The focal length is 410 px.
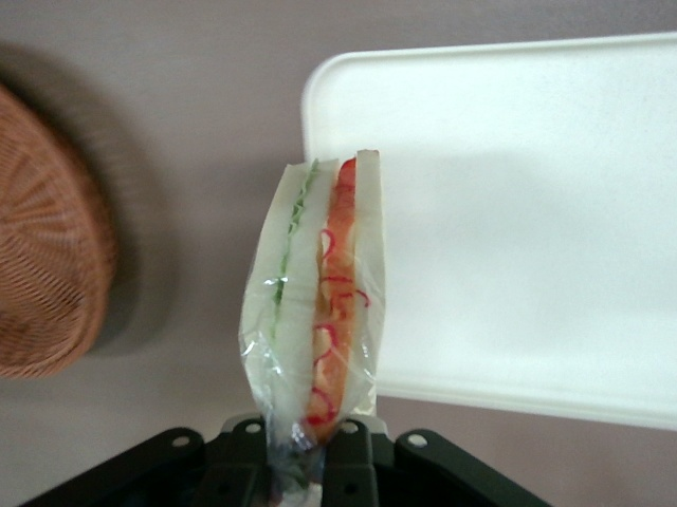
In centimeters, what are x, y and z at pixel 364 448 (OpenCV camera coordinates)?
(0.6, 4.9, 10.5)

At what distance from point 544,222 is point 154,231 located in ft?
0.995

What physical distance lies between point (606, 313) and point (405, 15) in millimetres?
242

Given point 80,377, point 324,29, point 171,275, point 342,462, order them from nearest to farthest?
point 342,462
point 324,29
point 171,275
point 80,377

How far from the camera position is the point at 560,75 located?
0.240m

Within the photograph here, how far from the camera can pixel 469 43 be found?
0.802ft

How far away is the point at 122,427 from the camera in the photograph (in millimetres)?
465

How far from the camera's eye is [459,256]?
29.5 centimetres

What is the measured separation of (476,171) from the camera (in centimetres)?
27.1

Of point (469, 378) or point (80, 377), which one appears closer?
point (469, 378)

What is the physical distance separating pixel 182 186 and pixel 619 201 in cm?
31.1

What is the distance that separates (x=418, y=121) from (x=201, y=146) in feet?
0.529

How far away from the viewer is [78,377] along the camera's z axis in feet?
1.469

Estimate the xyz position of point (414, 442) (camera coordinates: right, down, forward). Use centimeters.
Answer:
(1.9, 4.9, 10.8)

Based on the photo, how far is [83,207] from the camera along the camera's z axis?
299 mm

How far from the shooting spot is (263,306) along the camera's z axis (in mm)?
121

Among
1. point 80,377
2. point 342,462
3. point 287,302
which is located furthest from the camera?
point 80,377

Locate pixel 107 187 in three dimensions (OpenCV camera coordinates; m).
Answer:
(-0.195, -0.060, 0.340)

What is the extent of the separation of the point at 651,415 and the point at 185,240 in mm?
392

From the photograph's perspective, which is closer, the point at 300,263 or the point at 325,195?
the point at 300,263

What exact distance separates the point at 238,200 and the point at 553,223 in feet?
0.748

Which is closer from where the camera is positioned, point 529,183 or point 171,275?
point 529,183

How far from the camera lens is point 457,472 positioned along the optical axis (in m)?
0.097
